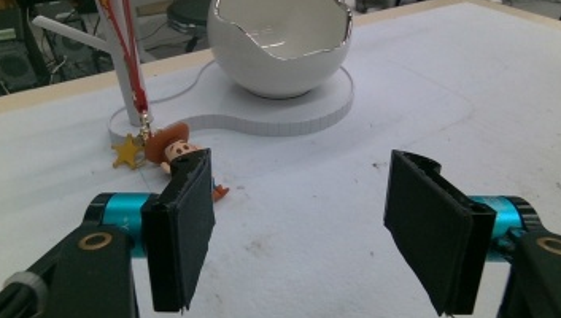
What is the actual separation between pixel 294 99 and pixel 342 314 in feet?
0.692

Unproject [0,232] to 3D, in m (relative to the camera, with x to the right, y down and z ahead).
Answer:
(-0.182, 0.048, 0.214)

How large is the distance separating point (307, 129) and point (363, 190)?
8.2 centimetres

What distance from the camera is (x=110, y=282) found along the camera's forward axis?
5.4 centimetres

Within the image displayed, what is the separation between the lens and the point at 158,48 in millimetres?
1941

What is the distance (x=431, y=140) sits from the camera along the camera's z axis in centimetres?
32.8

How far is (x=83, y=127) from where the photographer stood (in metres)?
0.308

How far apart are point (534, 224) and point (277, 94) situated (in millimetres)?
262

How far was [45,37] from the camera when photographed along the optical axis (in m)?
1.309

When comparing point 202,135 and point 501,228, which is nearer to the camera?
point 501,228

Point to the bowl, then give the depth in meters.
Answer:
[280, 35], 0.371 meters

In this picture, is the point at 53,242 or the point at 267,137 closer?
the point at 53,242

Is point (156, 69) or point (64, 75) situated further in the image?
point (64, 75)

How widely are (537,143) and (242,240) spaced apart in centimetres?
29.9

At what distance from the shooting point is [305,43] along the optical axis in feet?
1.189

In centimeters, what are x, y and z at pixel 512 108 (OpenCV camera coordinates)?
(25.4, -5.5, 38.6)

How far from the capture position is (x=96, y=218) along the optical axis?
0.246 ft

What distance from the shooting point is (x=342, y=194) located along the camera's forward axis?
263mm
